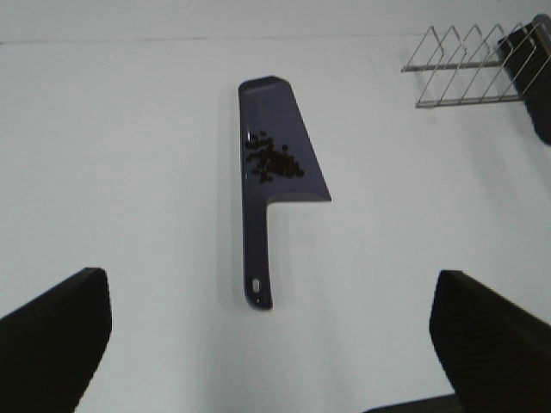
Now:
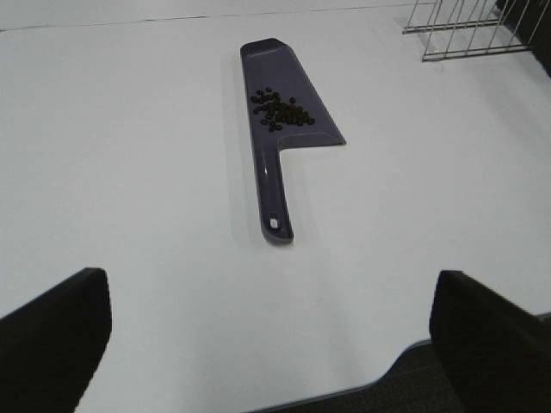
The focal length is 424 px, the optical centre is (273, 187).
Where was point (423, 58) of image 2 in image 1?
[417, 105]
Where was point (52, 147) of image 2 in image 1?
[53, 189]
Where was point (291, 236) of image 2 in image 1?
[270, 303]
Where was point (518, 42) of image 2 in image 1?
[514, 91]
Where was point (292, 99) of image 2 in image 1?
[284, 146]
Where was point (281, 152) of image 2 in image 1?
[268, 207]
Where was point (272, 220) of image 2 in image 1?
[254, 283]
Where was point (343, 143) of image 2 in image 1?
[330, 199]
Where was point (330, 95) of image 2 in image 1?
[322, 142]
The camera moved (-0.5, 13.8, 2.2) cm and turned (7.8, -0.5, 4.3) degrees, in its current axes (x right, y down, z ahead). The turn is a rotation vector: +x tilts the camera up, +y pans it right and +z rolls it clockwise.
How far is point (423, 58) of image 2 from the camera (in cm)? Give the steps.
In image 1: (417, 105)
Lens distortion: small
Corrected for the turn = (417, 105) rotated by (-7.8, 0.5, -4.3) degrees = (414, 153)
Disparity in y = 153 - 58 = 95 px
Pixels from centre = 153 - 187 = -34 px
Depth = (focal length × move down - pixels from centre × move ahead) / disparity = (424 × 13.8 - (-34) × 2.2) / 95 = (5851.2 - (-74.8)) / 95 = 5926 / 95 = 62.4 cm
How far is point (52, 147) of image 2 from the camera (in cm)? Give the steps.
In image 1: (53, 189)
Lens distortion: small
Corrected for the turn = (53, 189) rotated by (-7.8, 0.5, -4.3) degrees = (58, 264)
Disparity in y = 264 - 147 = 117 px
Pixels from centre = 264 - 187 = 77 px
Depth = (focal length × move down - pixels from centre × move ahead) / disparity = (424 × 13.8 - 77 × 2.2) / 117 = (5851.2 - 169.4) / 117 = 5681.8 / 117 = 48.6 cm
